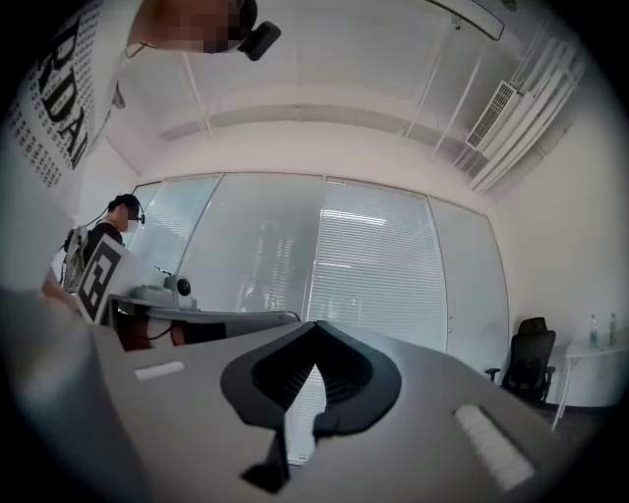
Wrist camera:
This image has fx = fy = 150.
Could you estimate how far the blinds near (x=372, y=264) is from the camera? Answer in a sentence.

The blinds near (x=372, y=264) appears at a camera distance of 1.10 m.

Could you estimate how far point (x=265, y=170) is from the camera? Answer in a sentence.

Point (x=265, y=170) appears at a camera distance of 1.44 m.

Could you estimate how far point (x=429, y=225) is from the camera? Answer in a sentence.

Point (x=429, y=225) appears at a camera distance of 1.26 m.

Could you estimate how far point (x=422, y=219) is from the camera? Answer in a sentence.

Point (x=422, y=219) appears at a camera distance of 1.28 m.

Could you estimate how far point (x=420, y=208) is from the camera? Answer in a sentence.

Point (x=420, y=208) appears at a camera distance of 1.33 m.

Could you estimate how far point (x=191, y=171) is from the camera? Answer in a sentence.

Point (x=191, y=171) appears at a camera distance of 1.51 m.

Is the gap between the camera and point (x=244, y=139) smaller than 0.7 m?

no

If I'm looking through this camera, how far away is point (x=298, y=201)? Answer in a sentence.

From the lens, point (x=298, y=201) is about 1.31 m away.

